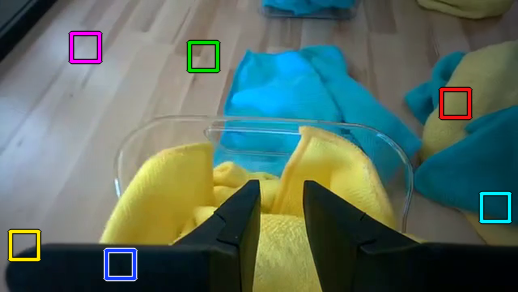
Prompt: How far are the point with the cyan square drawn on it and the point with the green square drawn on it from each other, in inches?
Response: 13.7 in

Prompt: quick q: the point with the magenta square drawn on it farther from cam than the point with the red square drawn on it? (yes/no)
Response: yes

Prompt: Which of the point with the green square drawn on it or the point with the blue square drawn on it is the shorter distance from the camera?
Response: the point with the blue square drawn on it

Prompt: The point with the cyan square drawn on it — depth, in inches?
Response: 8.4 in

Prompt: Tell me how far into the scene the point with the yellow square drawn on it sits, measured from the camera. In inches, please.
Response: 9.2 in

